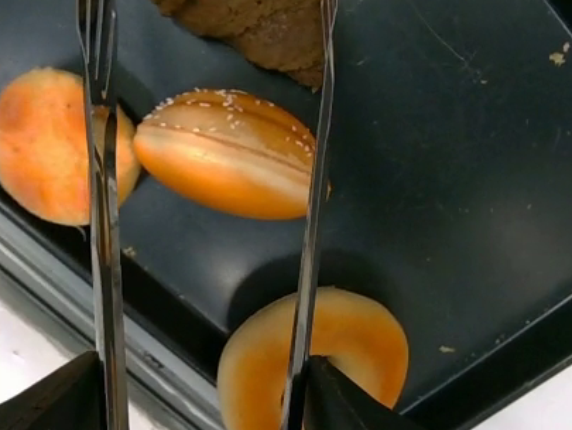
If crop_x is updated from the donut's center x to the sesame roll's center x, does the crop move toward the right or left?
Left.
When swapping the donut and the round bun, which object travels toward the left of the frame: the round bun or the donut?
The donut.
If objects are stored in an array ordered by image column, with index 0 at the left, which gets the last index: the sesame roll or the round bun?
The sesame roll.
